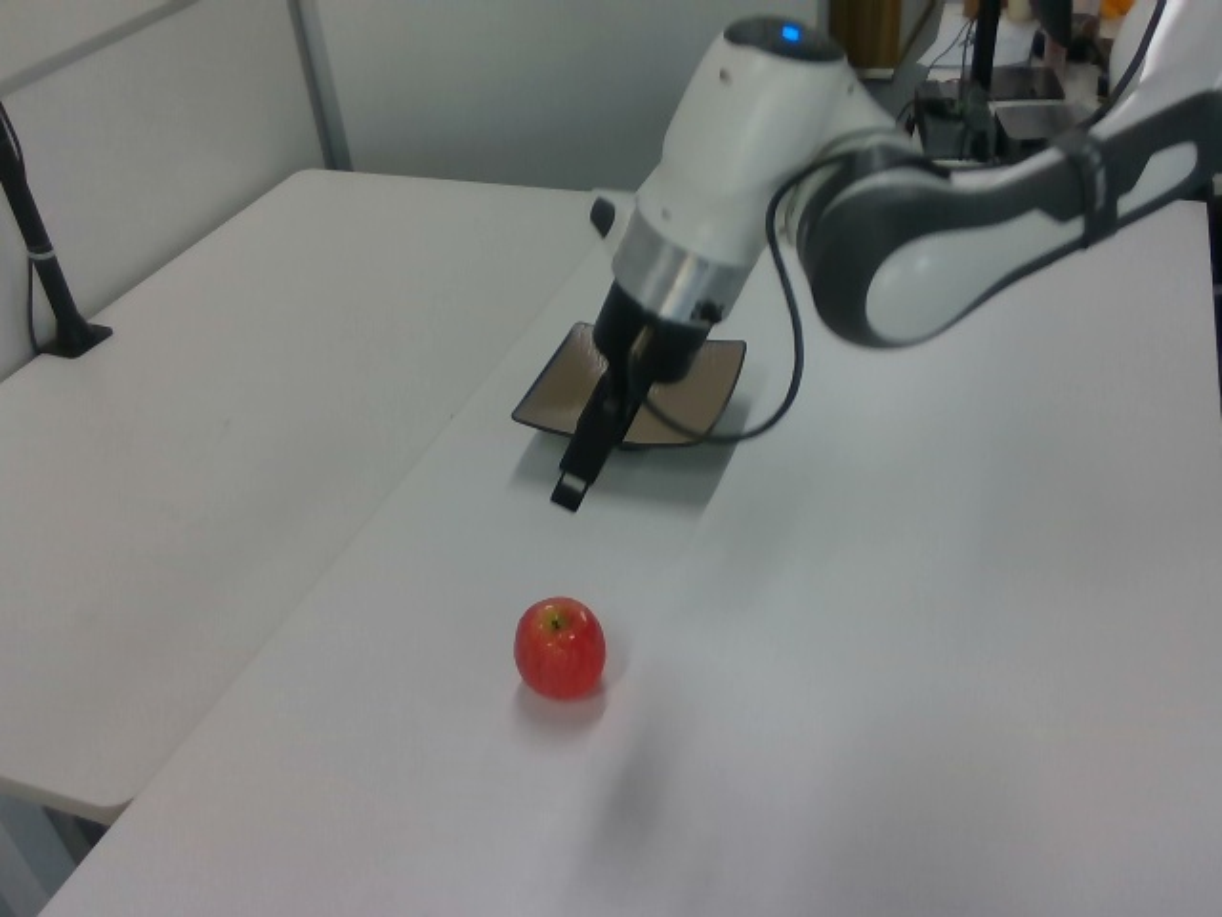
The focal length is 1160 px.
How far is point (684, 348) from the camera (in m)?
0.78
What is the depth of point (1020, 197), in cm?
64.7
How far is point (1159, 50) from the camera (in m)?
0.67
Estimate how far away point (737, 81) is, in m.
0.66
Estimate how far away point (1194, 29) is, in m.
0.67
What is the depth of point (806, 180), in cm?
71.6
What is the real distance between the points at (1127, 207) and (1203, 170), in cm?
5.1
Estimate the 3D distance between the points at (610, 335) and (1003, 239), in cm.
25.7
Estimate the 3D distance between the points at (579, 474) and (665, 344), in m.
0.11
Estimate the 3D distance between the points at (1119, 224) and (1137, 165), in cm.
3.7
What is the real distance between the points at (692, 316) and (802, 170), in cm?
11.3
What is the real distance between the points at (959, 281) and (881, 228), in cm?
5.5
